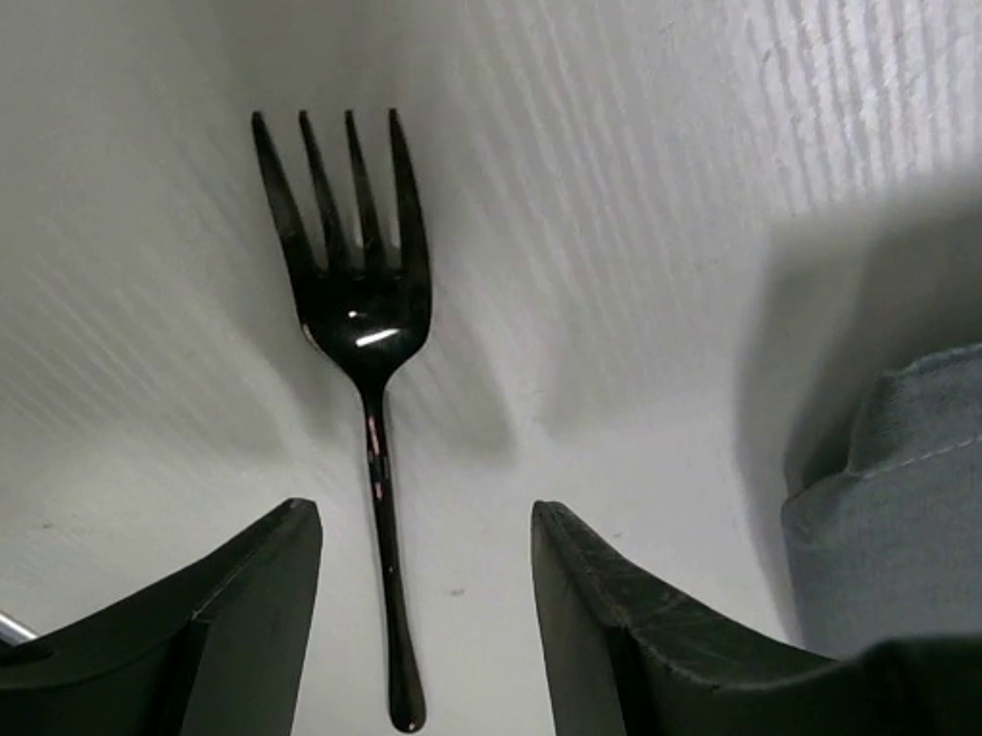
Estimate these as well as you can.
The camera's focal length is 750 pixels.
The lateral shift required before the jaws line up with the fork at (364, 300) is 0.3 in left.
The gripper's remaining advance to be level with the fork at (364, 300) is 0.7 in.
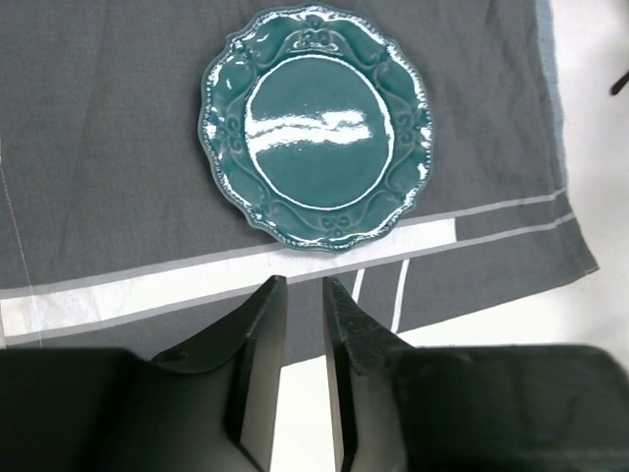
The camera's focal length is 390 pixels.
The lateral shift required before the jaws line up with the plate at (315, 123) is 0.2 in right.
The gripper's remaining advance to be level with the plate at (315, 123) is 8.1 in.
